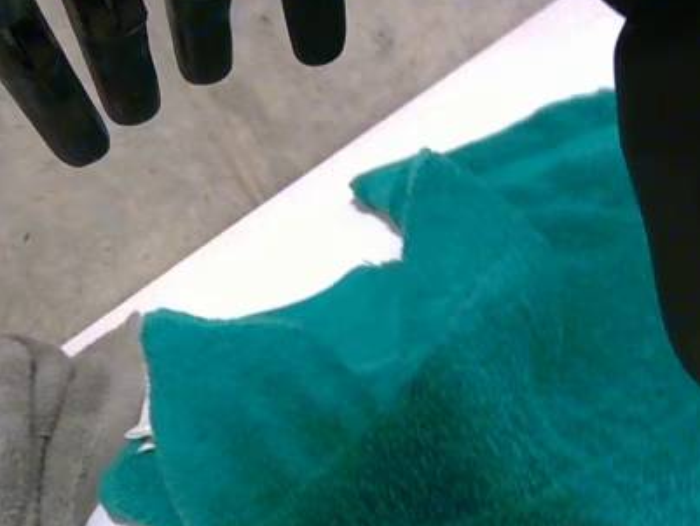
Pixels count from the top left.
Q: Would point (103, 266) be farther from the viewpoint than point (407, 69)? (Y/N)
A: N
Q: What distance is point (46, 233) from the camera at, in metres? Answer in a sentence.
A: From where the picture was taken, point (46, 233) is about 0.626 metres away.
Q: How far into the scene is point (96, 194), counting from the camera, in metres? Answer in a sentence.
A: Seen from the camera, point (96, 194) lies at a depth of 0.643 metres.
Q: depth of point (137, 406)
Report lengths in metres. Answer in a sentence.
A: The estimated depth of point (137, 406) from the camera is 0.402 metres.
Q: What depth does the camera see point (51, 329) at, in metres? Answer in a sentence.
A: The camera is separated from point (51, 329) by 0.639 metres.
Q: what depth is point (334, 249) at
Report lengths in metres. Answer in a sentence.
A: In this image, the depth of point (334, 249) is roughly 0.512 metres.
